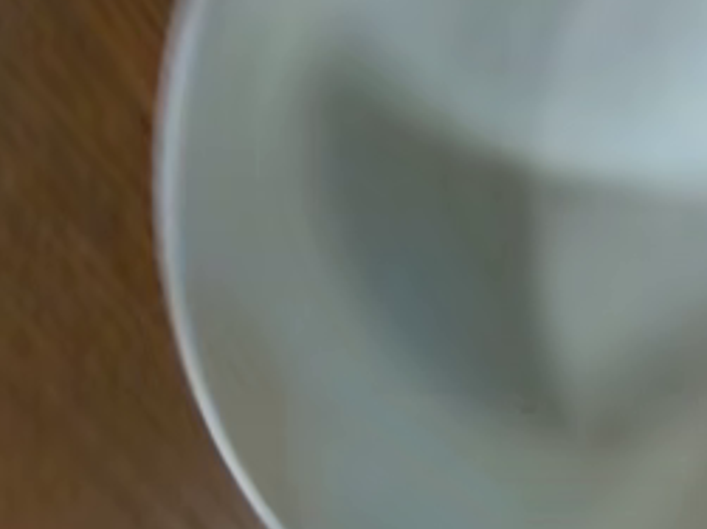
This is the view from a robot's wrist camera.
What is the depth value of the surface at (x=32, y=310) in meters? Round it. Just the number. 0.13
Quick one: depth of the surface at (x=302, y=350) in meters? Round it. Just the number. 0.14
Checking: how far is the surface at (x=7, y=294) from my camera right now in meters? Round it. Just the number. 0.13
I'd like to know which is nearer the camera: the surface at (x=550, y=412) or the surface at (x=21, y=43). surface at (x=21, y=43)
Next, the distance between the surface at (x=32, y=310) and the surface at (x=550, y=412). [meters] Round it. Just the number. 0.08
